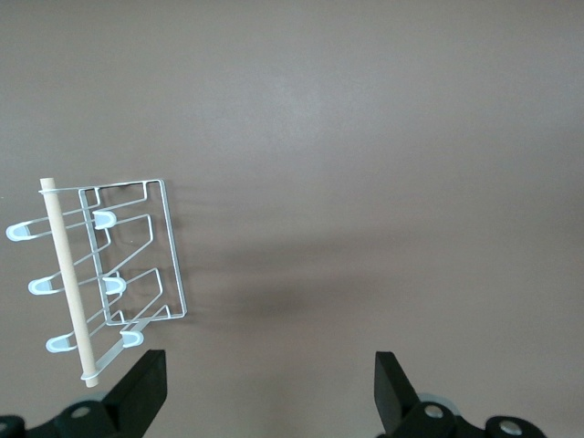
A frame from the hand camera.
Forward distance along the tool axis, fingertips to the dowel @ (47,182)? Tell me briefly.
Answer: Still 224 millimeters.
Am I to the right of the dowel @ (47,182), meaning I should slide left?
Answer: Yes
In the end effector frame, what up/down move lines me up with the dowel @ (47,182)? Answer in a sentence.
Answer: Move 86 millimeters up.
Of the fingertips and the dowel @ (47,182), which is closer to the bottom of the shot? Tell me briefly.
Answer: The fingertips are nearer the bottom of the shot than the dowel @ (47,182).
